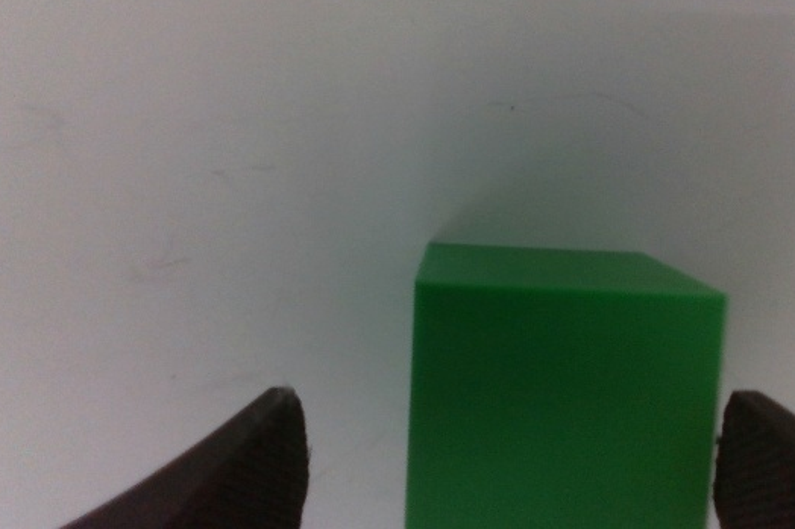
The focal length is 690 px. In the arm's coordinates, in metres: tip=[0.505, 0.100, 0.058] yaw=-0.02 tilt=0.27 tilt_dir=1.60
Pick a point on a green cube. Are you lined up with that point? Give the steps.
Green cube: at (566, 385)
Spot straight below the gripper: (513, 437)
Gap right in the image ≈ 0.009 m
Gap up in the image ≈ 0.010 m
Image right, in the arm's axes = (cos(yaw), sin(yaw)) = (cos(-0.02), sin(-0.02)) = (1.000, -0.020)
Image up, in the arm's axes = (-sin(yaw), cos(yaw)) = (0.020, 1.000)
Move = gap right × image right + gap up × image up = 0.009 × (1.000, -0.020) + 0.010 × (0.020, 1.000) = (0.009, 0.010) m
Goal = tip + move = (0.505, 0.100) + (0.009, 0.010) = (0.514, 0.110) m
Distance to move = √(0.009² + 0.010²) = 0.013 m
Lined up (within 0.02 m)? 0.013 < 0.02, so yes
